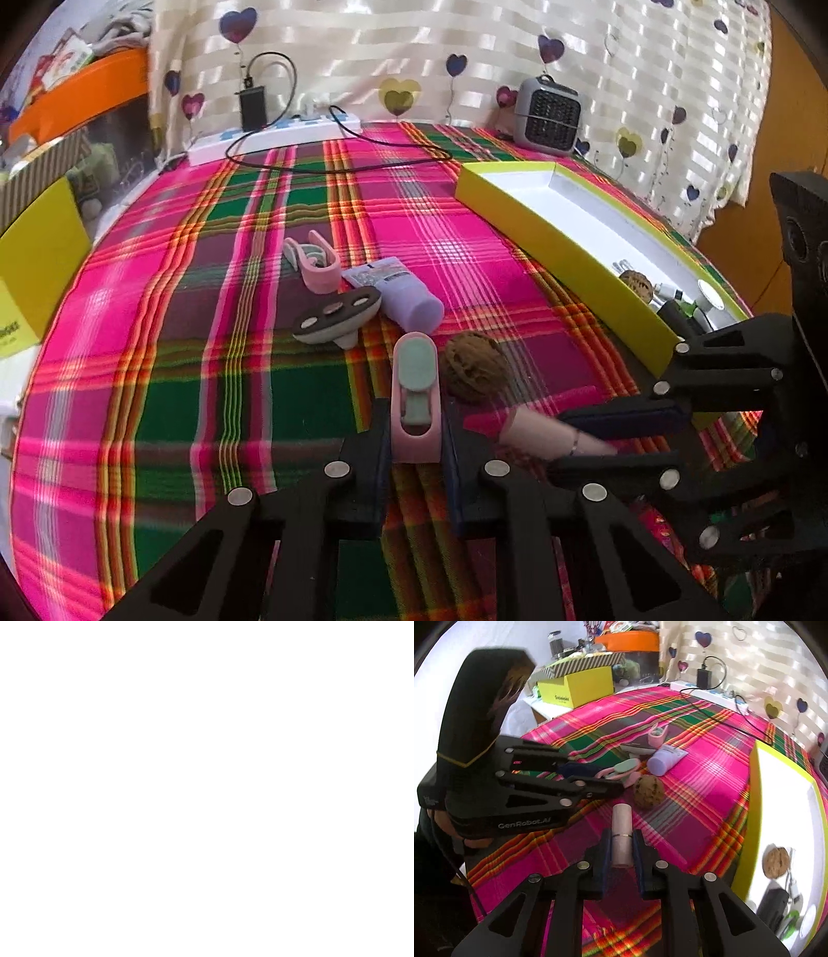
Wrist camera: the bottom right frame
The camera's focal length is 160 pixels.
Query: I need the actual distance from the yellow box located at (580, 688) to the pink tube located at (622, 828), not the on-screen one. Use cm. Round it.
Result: 38
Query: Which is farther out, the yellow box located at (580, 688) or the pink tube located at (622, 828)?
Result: yellow box
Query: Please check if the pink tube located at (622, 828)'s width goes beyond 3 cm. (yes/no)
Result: No.
